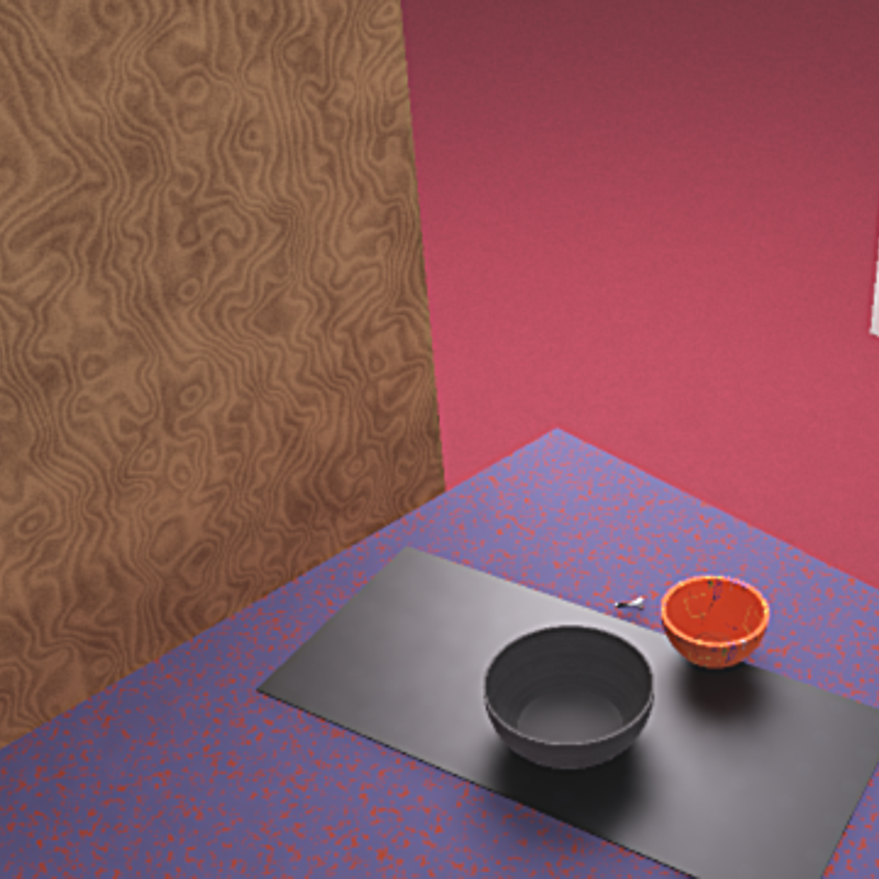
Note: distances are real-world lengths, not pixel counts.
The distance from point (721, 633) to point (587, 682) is 123 mm.
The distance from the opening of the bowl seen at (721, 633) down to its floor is 40 mm.
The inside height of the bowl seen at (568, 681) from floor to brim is 45 mm.
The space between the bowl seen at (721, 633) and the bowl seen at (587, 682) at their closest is 36 mm.
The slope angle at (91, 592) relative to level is 90 degrees.
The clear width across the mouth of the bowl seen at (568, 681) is 123 mm.
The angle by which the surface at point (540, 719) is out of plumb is 90 degrees.
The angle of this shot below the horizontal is 33 degrees.
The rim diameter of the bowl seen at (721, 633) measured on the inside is 77 mm.
